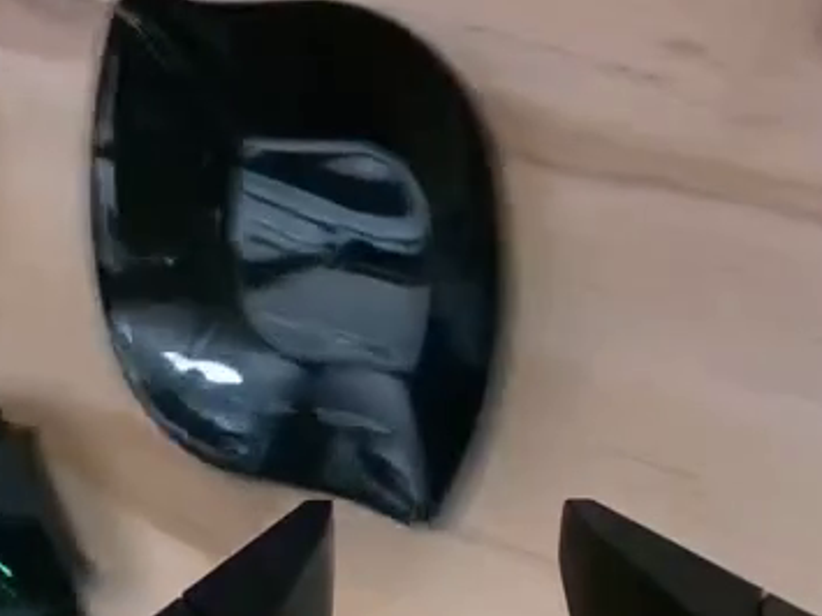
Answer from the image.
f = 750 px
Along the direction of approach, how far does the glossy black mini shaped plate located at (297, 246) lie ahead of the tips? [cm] approx. 3.5 cm
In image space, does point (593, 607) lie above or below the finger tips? below
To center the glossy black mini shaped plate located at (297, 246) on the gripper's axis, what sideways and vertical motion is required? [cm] 2.6 cm to the left / 3.5 cm up
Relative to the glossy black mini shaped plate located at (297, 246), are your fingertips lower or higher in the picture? lower
